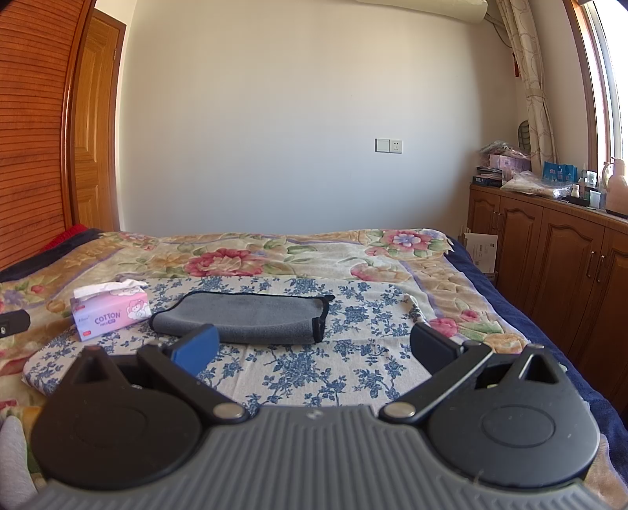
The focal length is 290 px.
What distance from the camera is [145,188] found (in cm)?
178.9

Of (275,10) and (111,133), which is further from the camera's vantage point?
(111,133)

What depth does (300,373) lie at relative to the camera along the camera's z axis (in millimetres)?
366

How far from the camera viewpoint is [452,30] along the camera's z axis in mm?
1372

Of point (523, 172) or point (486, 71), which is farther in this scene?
point (486, 71)

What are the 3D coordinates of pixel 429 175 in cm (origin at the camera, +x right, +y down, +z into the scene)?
(73.2, -51.9, 171.3)

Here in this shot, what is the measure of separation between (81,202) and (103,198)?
0.24m

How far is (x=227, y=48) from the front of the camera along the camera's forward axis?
1.48 m

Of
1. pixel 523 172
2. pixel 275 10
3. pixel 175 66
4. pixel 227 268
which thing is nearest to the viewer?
pixel 227 268

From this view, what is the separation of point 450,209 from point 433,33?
49.00 inches

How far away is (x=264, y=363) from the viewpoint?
1.266 ft

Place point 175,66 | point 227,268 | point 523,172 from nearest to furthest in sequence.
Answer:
1. point 227,268
2. point 523,172
3. point 175,66

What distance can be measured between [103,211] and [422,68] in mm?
2362

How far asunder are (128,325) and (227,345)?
8.22 inches

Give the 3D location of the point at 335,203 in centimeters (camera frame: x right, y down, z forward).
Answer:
(12.8, -33.4, 179.5)

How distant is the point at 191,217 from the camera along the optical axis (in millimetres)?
1850

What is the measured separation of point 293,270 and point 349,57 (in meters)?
1.48

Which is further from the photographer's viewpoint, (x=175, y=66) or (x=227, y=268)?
(x=175, y=66)

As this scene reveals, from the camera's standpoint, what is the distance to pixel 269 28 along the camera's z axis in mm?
1438

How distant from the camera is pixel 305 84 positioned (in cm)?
157.2

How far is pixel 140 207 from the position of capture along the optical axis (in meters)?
1.83

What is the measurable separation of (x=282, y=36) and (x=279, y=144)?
0.76m

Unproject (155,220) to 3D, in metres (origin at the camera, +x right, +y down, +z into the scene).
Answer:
(-1.147, -0.264, 1.860)
